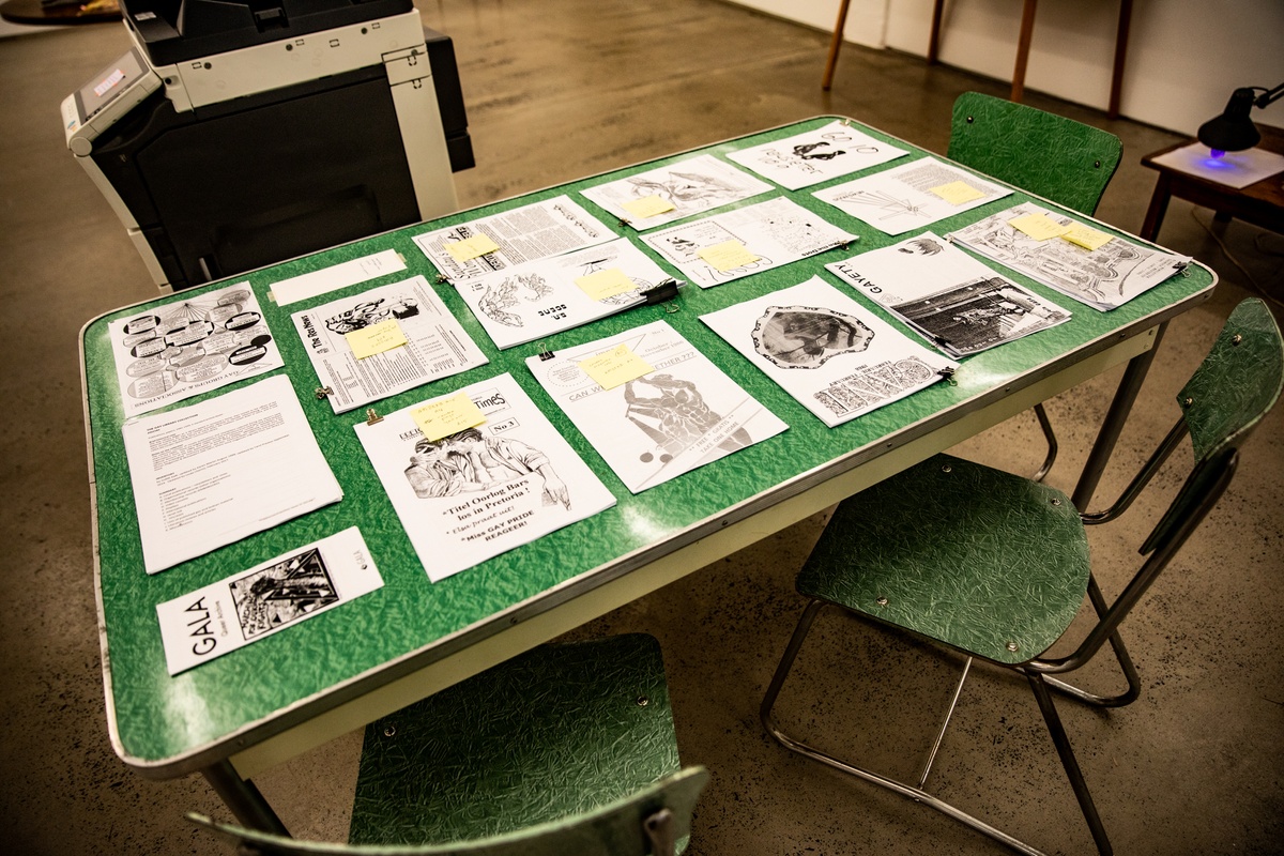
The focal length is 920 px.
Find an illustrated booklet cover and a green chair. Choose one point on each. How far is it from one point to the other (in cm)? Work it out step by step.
Illustrated booklet cover: at (480, 476), depth: about 100.7 cm
Green chair: at (1034, 166), depth: about 159.6 cm
Difference across the image: about 99.8 cm
Depth difference = 159.6 - 100.7 = 58.9 cm
Total distance = sqrt(difference across the image^2 + depth difference^2) = sqrt(99.8^2 + 58.9^2) = 115.9 cm
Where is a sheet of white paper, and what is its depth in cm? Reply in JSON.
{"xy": [655, 406], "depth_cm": 109.0}
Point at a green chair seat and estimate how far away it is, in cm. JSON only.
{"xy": [957, 558], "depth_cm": 120.6}
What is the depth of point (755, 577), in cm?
166.3
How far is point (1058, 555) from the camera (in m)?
1.207
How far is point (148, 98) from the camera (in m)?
1.328
